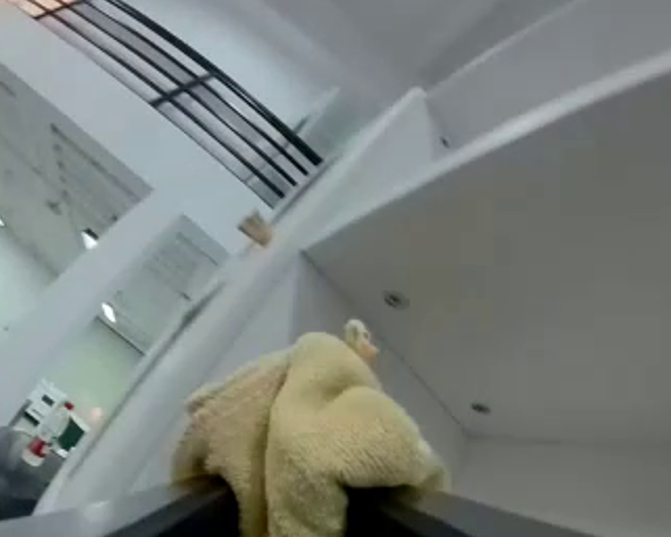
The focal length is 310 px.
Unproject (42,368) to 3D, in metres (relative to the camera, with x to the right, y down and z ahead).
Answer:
(-1.339, 0.413, 1.028)

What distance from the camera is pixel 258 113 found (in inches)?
117.08

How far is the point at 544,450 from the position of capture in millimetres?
210

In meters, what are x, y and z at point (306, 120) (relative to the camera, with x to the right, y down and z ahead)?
(-0.298, -1.681, 3.471)

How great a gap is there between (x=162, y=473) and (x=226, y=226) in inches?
74.49

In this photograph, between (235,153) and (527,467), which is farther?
(235,153)

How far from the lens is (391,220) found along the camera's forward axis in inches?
5.88

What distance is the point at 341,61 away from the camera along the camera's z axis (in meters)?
3.401

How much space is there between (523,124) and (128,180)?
2.115 m

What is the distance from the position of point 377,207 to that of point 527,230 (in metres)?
0.065

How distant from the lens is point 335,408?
8.0cm

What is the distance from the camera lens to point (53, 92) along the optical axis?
1366 millimetres

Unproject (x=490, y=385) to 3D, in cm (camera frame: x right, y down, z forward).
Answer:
(10.8, 7.6, 19.8)

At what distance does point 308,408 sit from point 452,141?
40.6 centimetres

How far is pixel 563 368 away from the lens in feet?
0.513

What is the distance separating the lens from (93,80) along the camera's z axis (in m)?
1.534

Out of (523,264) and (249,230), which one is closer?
(523,264)

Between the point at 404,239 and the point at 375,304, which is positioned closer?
the point at 404,239

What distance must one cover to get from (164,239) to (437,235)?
6.160ft

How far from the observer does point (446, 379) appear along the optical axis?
0.217 metres

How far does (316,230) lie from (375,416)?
147 millimetres

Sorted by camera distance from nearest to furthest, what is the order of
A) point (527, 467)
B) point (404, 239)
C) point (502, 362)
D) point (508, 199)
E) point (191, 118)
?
point (508, 199)
point (404, 239)
point (502, 362)
point (527, 467)
point (191, 118)

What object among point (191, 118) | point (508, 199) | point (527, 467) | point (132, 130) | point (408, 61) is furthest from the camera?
point (408, 61)
